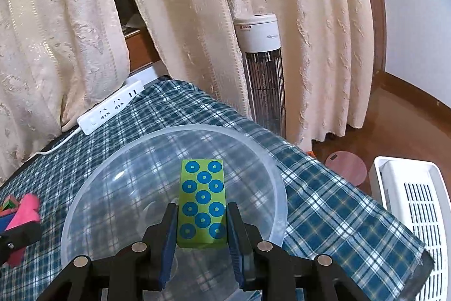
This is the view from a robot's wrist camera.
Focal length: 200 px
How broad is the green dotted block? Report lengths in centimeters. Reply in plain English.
Width-wise, the green dotted block comes in at 2.8 centimetres.
